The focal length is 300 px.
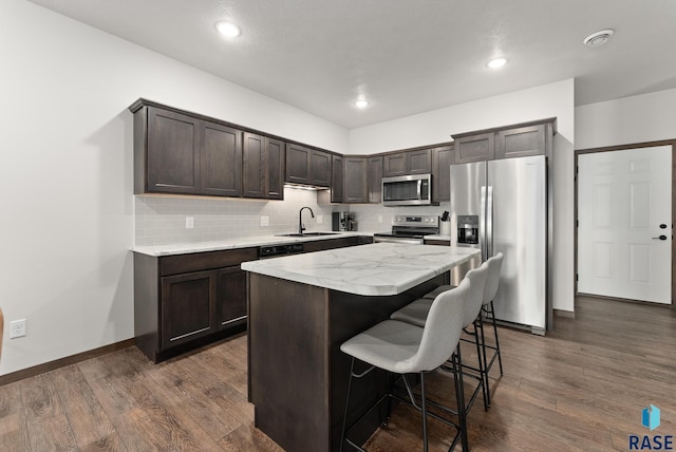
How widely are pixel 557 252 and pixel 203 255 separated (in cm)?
403

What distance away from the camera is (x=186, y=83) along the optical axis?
126 inches

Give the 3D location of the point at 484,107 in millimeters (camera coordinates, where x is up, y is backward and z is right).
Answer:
(1615, -4086, 1988)

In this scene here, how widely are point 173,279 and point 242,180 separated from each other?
132 cm

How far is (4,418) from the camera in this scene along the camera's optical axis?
181cm

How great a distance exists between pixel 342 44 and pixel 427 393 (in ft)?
9.89

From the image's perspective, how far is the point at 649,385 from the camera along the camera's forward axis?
2152 millimetres

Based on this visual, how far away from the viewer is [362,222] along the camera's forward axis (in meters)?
5.37

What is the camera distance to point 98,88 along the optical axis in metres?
2.61

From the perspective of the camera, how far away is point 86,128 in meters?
2.55

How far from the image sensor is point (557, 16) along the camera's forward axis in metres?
2.39

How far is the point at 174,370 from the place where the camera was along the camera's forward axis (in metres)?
2.39

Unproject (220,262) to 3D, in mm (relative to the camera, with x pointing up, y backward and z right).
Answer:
(-344, -2840, -1113)

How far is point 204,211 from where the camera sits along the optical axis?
3.35 m

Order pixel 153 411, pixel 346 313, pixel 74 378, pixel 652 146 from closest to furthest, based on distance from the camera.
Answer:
1. pixel 346 313
2. pixel 153 411
3. pixel 74 378
4. pixel 652 146

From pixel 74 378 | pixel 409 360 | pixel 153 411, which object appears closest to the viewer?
pixel 409 360

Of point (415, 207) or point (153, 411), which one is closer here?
point (153, 411)

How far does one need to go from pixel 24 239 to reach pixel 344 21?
3016mm

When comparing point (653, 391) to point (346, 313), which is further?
point (653, 391)

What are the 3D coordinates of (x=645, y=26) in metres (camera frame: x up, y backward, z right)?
(1.69, -2.55, 2.61)

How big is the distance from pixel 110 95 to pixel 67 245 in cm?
135

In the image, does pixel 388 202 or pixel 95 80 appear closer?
pixel 95 80

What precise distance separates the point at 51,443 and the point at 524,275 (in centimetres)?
391
